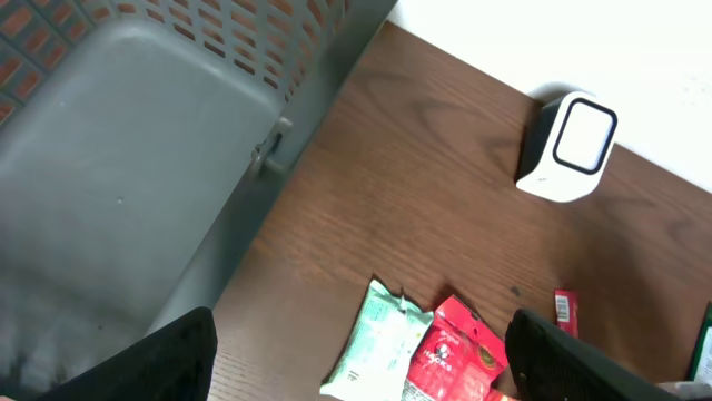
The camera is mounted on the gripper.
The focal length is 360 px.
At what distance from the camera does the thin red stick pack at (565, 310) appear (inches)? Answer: The depth is 18.8 in.
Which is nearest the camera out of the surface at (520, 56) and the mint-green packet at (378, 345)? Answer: The mint-green packet at (378, 345), I think.
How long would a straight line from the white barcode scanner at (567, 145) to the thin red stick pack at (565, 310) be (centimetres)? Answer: Straight line: 21.7 cm.
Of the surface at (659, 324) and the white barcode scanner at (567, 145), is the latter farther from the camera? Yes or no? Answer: no
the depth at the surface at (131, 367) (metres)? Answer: Maybe 0.065 m.
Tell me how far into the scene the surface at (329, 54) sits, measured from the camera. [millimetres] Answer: Around 166 mm.
